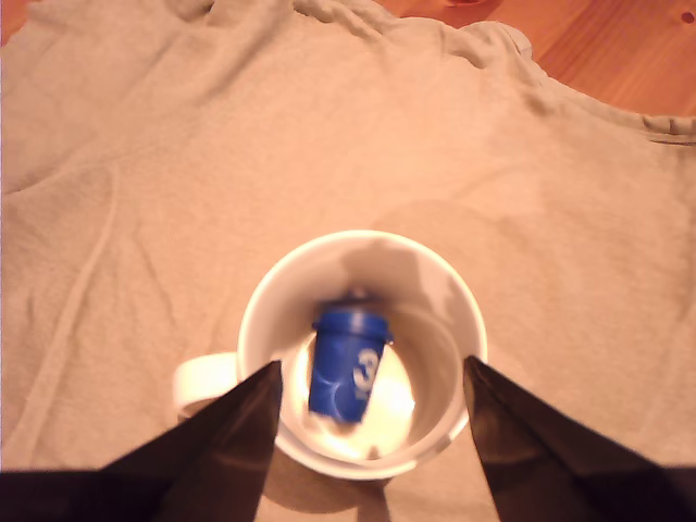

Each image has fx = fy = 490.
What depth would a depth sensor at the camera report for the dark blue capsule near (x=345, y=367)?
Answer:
The dark blue capsule near (x=345, y=367) sits about 0.184 meters away.
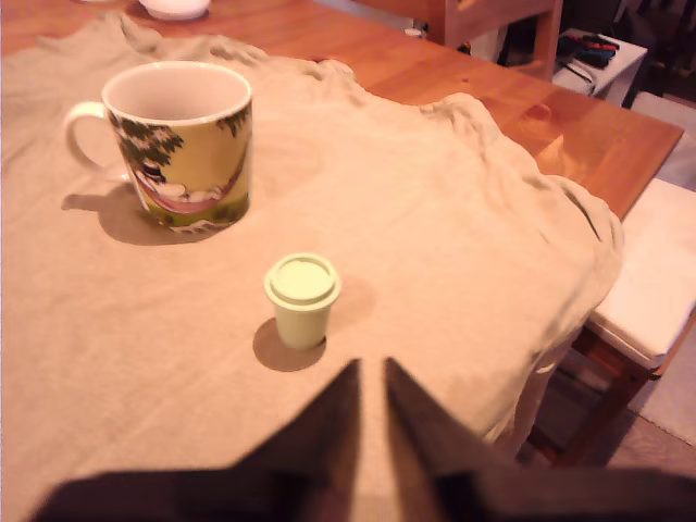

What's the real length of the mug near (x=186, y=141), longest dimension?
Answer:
0.106 meters end to end.
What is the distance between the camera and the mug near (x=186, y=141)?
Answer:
0.261 meters or so.
